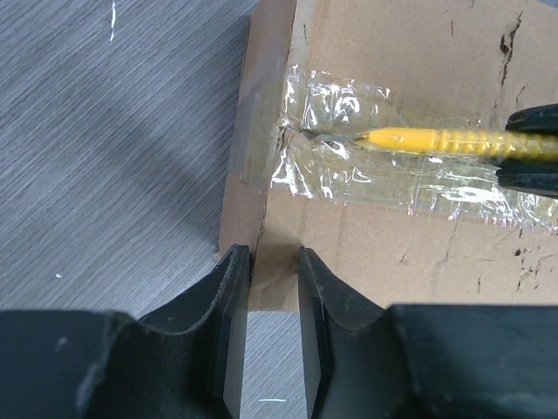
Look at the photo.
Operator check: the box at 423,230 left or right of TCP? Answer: The answer is right.
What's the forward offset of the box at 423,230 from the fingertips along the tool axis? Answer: The box at 423,230 is 18 millimetres ahead.
